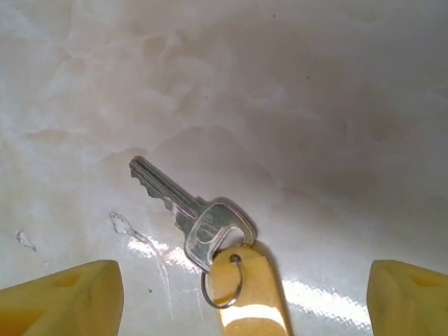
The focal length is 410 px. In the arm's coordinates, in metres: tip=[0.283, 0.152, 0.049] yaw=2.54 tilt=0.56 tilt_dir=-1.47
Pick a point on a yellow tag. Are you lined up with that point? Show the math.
Yellow tag: at (255, 314)
Where the gripper would land: (292, 232)
Offset right in the picture ≈ -0.012 m
Offset up in the picture ≈ -0.027 m
Picture right, in the arm's axes = (cos(yaw), sin(yaw)) = (cos(2.54), sin(2.54)) = (-0.824, 0.566)
Picture up, in the arm's axes = (-sin(yaw), cos(yaw)) = (-0.566, -0.824)
Move = offset right · picture right + offset up · picture up = -0.012 · (-0.824, 0.566) + (-0.027) · (-0.566, -0.824) = (0.025, 0.015) m
New position = tip + move = (0.283, 0.152) + (0.025, 0.015) = (0.308, 0.167) m
Length of the move = √(0.025² + 0.015²) = 0.029 m
Lined up (within 0.02 m)? 0.029 ≥ 0.02, so no
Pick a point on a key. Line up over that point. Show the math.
Key: at (189, 206)
Where the gripper would land: (292, 232)
Offset right in the picture ≈ -0.037 m
Offset up in the picture ≈ 0.006 m
Picture right, in the arm's axes = (cos(yaw), sin(yaw)) = (cos(2.54), sin(2.54)) = (-0.824, 0.566)
Picture up, in the arm's axes = (-sin(yaw), cos(yaw)) = (-0.566, -0.824)
Move = offset right · picture right + offset up · picture up = -0.037 · (-0.824, 0.566) + 0.006 · (-0.566, -0.824) = (0.027, -0.026) m
New position = tip + move = (0.283, 0.152) + (0.027, -0.026) = (0.310, 0.126) m
Length of the move = √(0.027² + (-0.026)²) = 0.037 m
Already lined up (within 0.02 m)? 0.037 ≥ 0.02, so no
